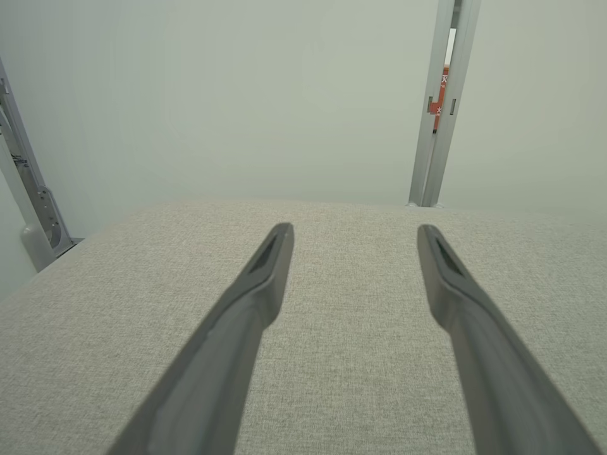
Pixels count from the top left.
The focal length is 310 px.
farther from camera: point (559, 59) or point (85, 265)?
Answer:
Point (559, 59).
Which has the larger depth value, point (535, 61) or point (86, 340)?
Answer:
Point (535, 61).
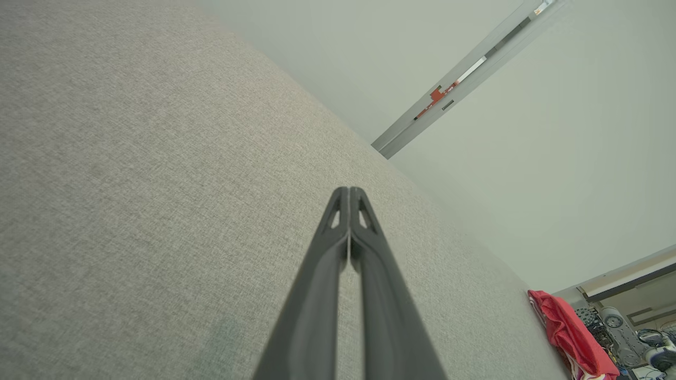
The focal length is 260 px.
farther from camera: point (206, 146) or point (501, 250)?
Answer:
Point (501, 250).
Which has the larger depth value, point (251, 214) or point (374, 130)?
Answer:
Point (374, 130).
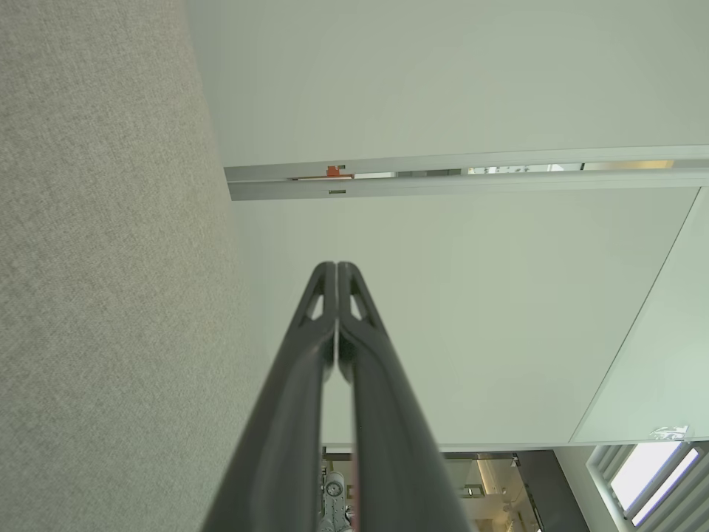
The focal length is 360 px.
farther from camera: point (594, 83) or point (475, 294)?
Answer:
Point (475, 294).
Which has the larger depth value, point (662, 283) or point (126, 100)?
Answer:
Point (662, 283).
